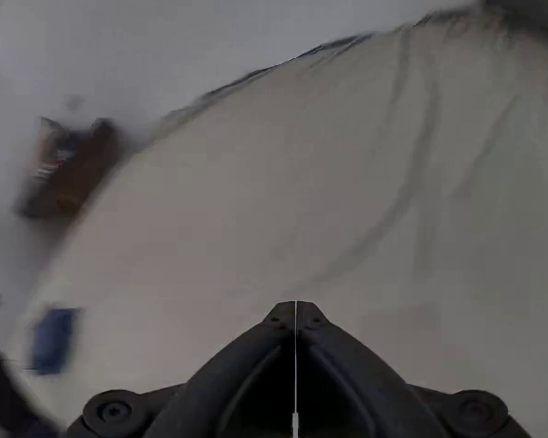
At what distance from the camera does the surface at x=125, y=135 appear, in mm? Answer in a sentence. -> The estimated depth of the surface at x=125, y=135 from the camera is 1563 mm.
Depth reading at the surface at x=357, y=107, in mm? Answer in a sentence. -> From the viewpoint of this photo, the surface at x=357, y=107 is 591 mm away.
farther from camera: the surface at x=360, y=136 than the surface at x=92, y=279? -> No
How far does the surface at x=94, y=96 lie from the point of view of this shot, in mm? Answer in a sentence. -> The camera is separated from the surface at x=94, y=96 by 1322 mm.
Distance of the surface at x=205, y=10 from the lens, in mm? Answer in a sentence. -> The range from the camera to the surface at x=205, y=10 is 944 mm.
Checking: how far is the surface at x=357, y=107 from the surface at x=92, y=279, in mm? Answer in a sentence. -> Taking depth into account, the surface at x=357, y=107 and the surface at x=92, y=279 are 842 mm apart.
